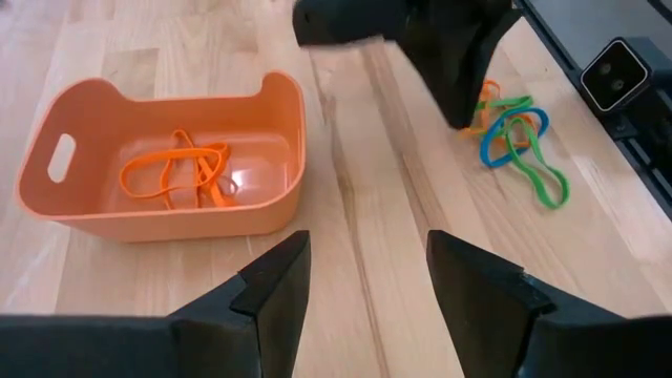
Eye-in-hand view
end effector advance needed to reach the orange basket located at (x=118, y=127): 14.5 cm
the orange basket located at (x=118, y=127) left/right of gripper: Left
